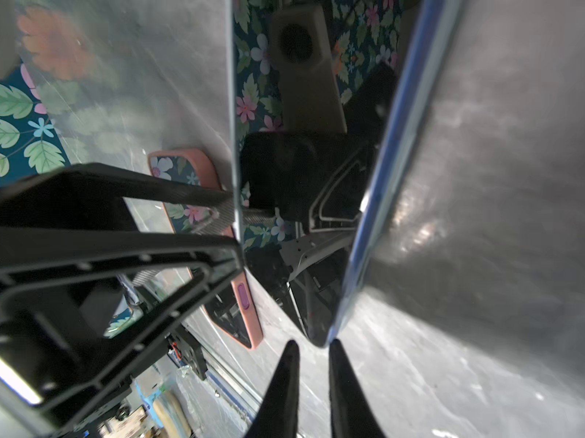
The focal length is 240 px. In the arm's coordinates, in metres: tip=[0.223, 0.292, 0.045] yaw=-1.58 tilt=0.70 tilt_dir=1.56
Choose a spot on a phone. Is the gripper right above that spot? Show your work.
Phone: at (187, 166)
Spot straight below the gripper: (333, 321)
Gap right in the image ≈ -0.111 m
Gap up in the image ≈ 0.043 m
Image right, in the arm's axes = (cos(yaw), sin(yaw)) = (cos(-1.58), sin(-1.58)) = (-0.009, -1.000)
Image up, in the arm's axes = (-sin(yaw), cos(yaw)) = (1.000, -0.009)
Move = gap right * image right + gap up * image up = -0.111 * (-0.009, -1.000) + 0.043 * (1.000, -0.009) = (0.044, 0.111) m
New position = tip + move = (0.223, 0.292) + (0.044, 0.111) = (0.267, 0.403) m
Length of the move = sqrt(0.044^2 + 0.111^2) = 0.119 m
Lined up (within 0.02 m)? 0.119 >= 0.02, so no
